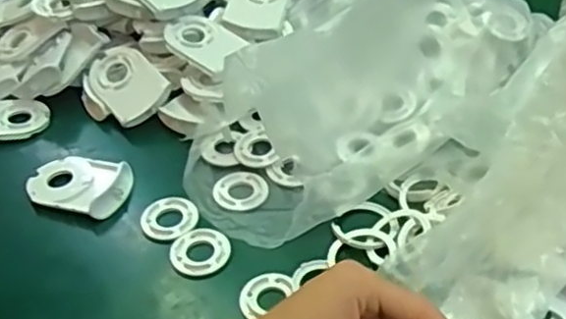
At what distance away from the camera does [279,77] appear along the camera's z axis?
1.939 ft

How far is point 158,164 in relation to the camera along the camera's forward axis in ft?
1.953

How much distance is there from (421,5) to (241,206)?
281 mm

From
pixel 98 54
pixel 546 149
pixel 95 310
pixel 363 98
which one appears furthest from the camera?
pixel 98 54

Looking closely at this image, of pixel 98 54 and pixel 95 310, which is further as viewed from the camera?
pixel 98 54

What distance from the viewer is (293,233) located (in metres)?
0.515

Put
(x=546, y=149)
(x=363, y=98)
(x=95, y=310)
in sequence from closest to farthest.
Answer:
(x=546, y=149) → (x=95, y=310) → (x=363, y=98)

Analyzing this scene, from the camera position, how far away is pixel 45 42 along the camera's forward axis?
26.78 inches

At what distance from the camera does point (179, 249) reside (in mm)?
511

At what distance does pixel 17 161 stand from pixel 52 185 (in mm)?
66

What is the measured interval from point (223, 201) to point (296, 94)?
118 millimetres

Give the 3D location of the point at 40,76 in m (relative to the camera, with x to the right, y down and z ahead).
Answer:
(-0.227, -0.078, 0.636)

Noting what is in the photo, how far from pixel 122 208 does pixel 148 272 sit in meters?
0.077

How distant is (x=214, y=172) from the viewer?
1.904 ft

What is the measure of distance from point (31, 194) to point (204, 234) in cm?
15.1

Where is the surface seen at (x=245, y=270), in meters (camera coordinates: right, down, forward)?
(-0.028, 0.081, 0.494)

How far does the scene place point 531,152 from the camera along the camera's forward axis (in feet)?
1.445

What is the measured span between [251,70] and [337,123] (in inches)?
4.95

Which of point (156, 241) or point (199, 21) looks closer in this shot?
point (156, 241)

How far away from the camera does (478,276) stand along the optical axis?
452 millimetres

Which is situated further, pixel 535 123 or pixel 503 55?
pixel 503 55

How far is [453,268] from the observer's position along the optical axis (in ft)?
1.501

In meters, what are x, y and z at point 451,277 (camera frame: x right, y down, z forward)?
(0.115, 0.081, 0.459)
